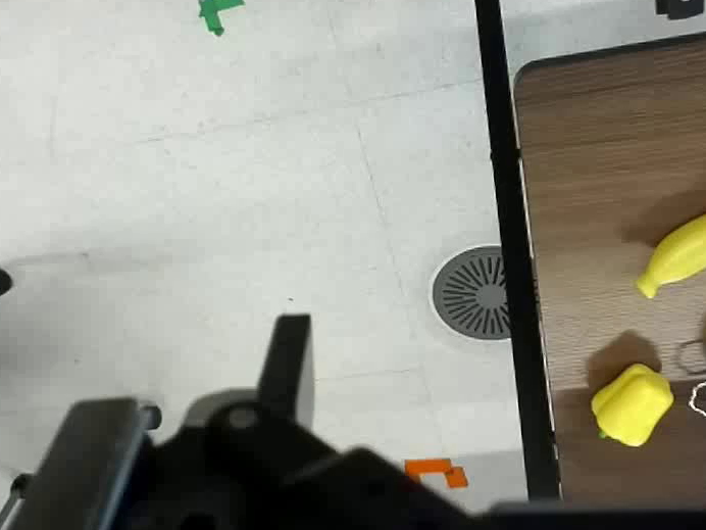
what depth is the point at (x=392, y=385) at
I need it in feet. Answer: 5.6 ft.
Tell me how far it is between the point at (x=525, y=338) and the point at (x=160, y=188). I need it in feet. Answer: 3.0 ft.
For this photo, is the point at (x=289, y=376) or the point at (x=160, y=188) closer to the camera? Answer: The point at (x=289, y=376).
